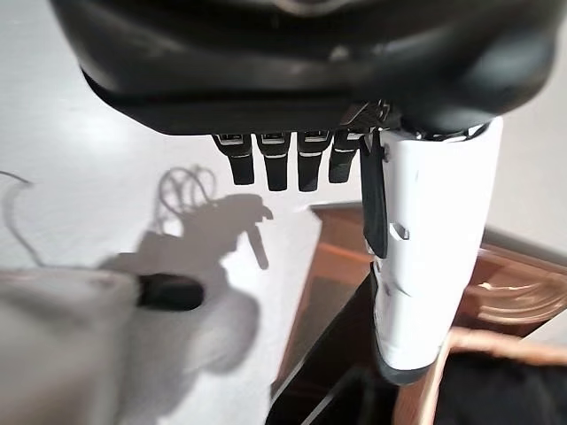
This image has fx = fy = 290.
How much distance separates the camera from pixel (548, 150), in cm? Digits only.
79.5

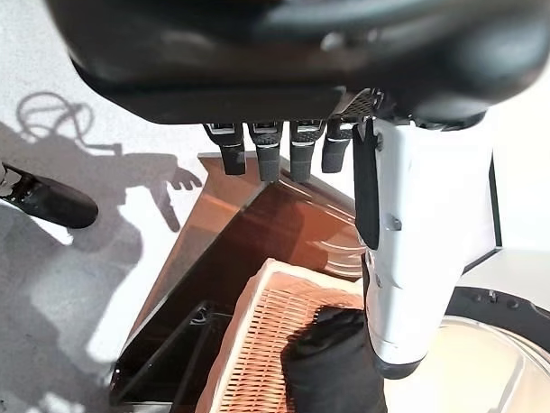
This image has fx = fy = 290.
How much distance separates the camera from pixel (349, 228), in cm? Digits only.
41.7

